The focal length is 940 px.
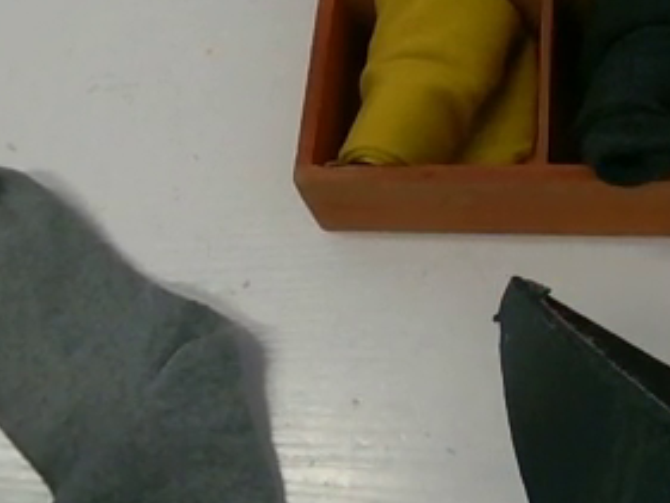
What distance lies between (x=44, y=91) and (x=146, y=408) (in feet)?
0.591

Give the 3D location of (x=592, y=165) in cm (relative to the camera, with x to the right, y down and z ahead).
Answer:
(8.3, -2.8, 31.0)

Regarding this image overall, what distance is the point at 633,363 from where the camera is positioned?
0.111 meters

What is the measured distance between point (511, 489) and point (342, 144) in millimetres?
141

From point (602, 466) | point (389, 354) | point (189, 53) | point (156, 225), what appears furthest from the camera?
point (189, 53)

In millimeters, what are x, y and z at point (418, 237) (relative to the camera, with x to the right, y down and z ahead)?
(32, -6, 376)

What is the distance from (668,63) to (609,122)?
1.24 inches

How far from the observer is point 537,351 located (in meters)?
0.132

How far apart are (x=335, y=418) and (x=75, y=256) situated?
0.436ft

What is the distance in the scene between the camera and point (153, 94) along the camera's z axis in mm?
433

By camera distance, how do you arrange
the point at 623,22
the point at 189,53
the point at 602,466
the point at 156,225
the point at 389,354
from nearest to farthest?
the point at 602,466 → the point at 623,22 → the point at 389,354 → the point at 156,225 → the point at 189,53

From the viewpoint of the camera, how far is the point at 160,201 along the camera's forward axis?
16.14 inches

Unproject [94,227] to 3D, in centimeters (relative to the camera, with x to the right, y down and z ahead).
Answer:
(-10.8, -1.1, 41.3)

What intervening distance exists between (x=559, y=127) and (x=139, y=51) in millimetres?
207

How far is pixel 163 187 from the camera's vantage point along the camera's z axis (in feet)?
1.355

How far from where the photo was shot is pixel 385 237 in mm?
379

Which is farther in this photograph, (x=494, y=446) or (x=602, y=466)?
(x=494, y=446)

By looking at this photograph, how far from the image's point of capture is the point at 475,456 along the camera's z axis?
34.1cm

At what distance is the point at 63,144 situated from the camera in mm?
435

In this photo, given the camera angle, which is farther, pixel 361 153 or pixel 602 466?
pixel 361 153

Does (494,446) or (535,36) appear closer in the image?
(494,446)

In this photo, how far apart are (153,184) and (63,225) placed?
44 mm

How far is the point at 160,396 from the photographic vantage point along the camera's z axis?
35.9 centimetres
